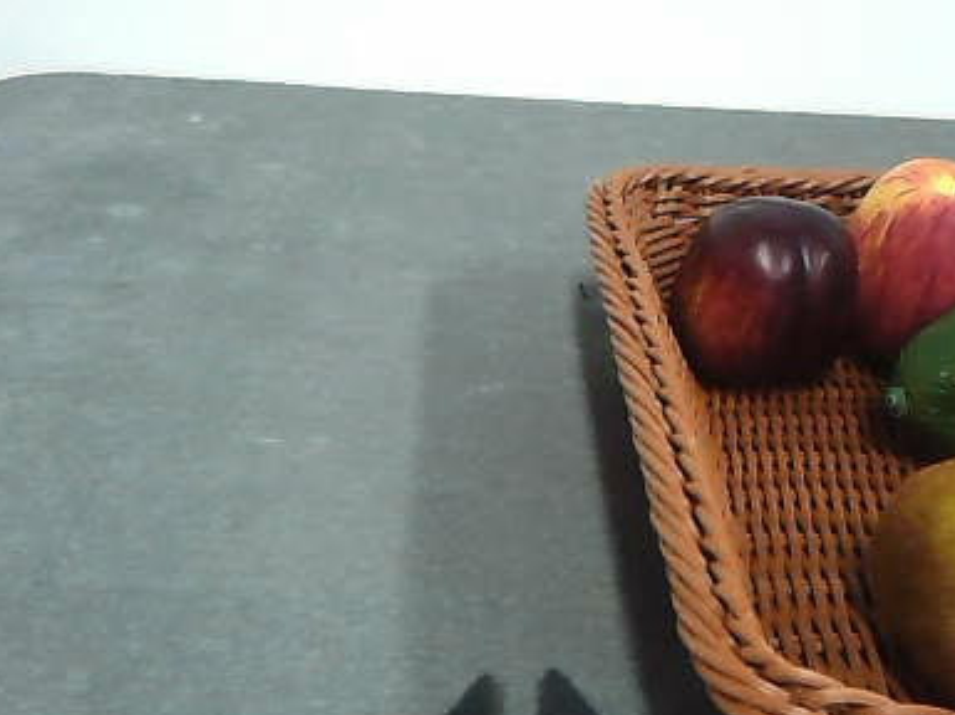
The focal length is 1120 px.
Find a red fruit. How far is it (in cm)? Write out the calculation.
Pixel: (765, 286)
Opposite edges: (762, 199), (762, 383)
Size in the image = 383 - 199 = 184 px
True size: about 6.2 cm
Depth = focal length * true size / size in the image = 1120 * 6.2 / 184 = 37.7 cm
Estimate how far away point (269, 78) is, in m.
0.693
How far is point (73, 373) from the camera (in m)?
0.395
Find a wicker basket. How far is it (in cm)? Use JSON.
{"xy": [770, 485], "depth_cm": 34.7}
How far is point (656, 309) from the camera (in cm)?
34.0
